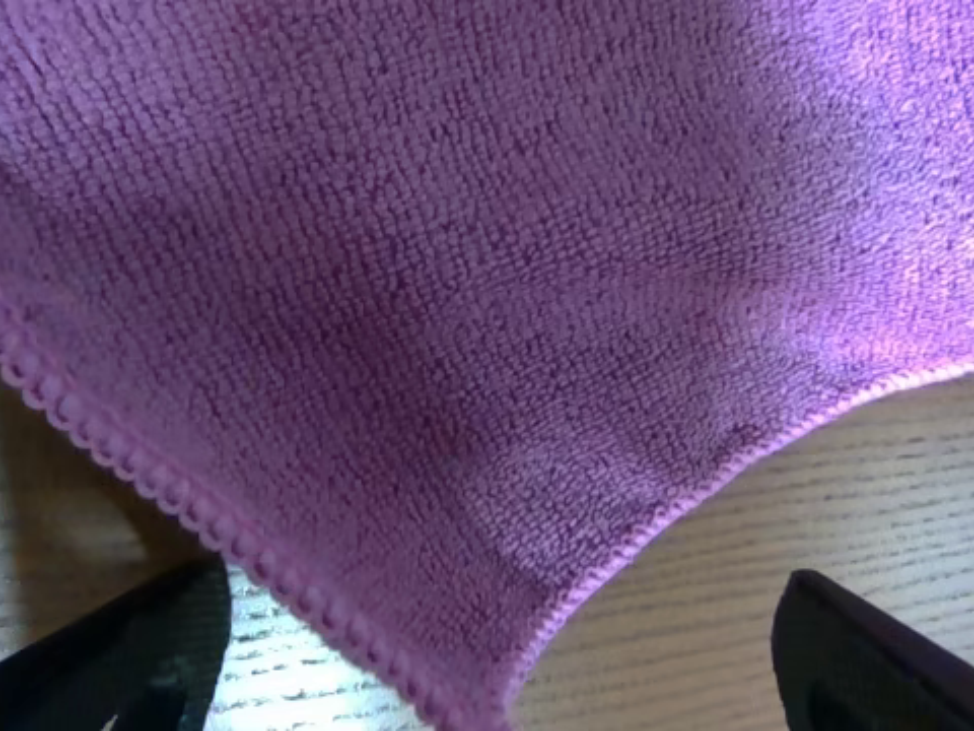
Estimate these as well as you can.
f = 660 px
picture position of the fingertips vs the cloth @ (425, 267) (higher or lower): lower
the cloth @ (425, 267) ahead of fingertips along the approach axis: 2.0 centimeters
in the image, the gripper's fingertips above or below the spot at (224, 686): above
